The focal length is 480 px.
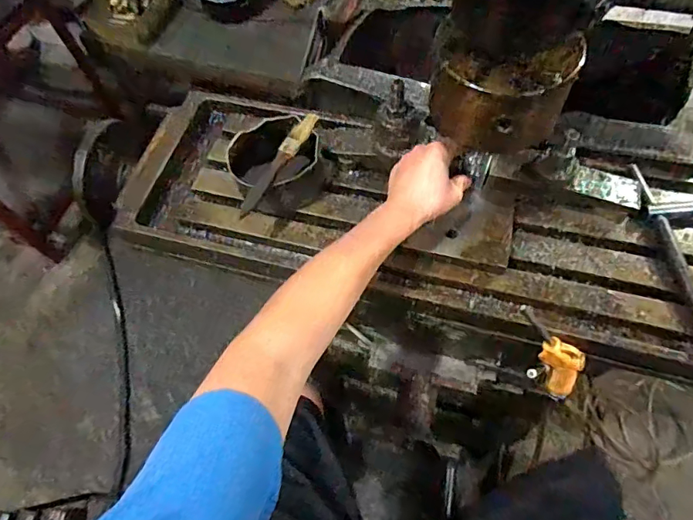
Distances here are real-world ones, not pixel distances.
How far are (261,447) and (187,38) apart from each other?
156.6 centimetres

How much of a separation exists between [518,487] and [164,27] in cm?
159.3

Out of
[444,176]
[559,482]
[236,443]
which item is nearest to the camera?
[236,443]

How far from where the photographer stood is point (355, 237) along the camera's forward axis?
44.5 cm

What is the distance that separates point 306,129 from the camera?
0.563 metres

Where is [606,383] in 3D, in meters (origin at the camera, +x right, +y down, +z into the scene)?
(0.685, 0.324, 1.262)

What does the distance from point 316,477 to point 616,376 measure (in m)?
0.967

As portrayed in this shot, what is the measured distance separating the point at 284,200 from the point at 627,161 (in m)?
0.421

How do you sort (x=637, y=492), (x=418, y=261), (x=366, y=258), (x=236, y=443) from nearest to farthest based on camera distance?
(x=236, y=443), (x=366, y=258), (x=418, y=261), (x=637, y=492)

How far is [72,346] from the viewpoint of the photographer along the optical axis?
154.3cm

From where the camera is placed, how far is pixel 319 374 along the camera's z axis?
2.220 ft

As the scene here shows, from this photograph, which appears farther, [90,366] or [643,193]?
[90,366]

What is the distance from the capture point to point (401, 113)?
20.45 inches

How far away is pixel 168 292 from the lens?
1587mm

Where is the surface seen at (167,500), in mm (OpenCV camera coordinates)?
(-92, 124, 247)

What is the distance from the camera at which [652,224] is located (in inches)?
21.17

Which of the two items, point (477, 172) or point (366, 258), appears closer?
point (366, 258)

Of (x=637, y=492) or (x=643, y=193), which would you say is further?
(x=637, y=492)

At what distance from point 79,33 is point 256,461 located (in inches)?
66.51

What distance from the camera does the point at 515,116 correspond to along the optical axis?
0.447 metres

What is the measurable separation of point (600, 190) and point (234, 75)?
1.344m

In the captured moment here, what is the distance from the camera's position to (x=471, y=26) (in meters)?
0.384

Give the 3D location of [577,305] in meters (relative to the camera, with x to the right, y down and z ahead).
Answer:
(0.247, 0.049, 0.512)
